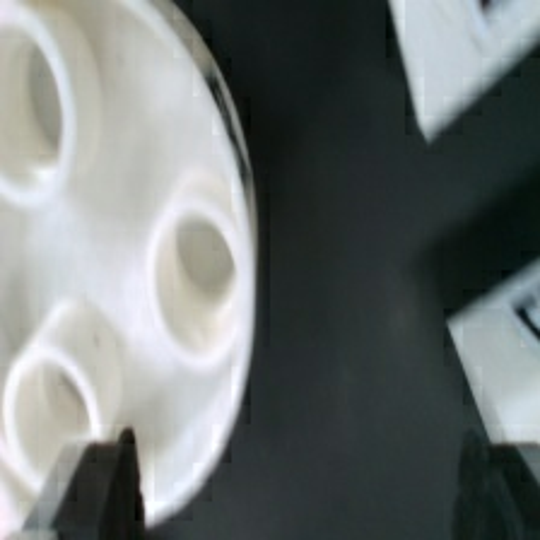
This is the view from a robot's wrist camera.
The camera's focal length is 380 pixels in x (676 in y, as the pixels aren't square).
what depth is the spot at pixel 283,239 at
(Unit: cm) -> Approximately 15.0 cm.
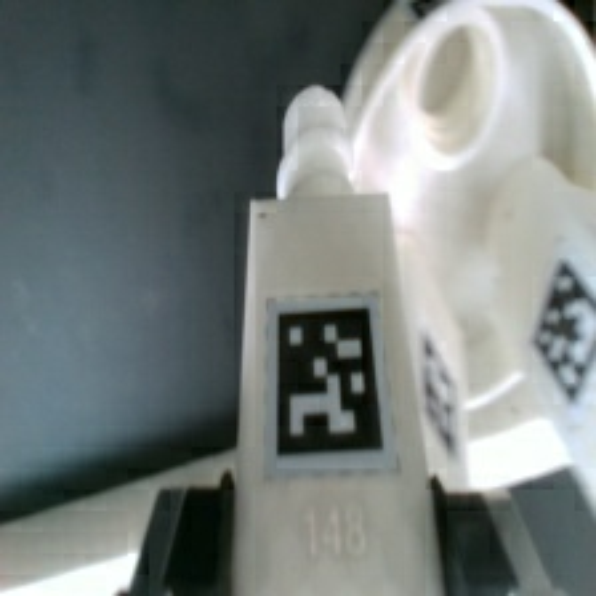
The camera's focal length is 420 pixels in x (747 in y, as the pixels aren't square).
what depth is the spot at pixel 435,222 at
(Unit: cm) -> Approximately 18.6 cm.
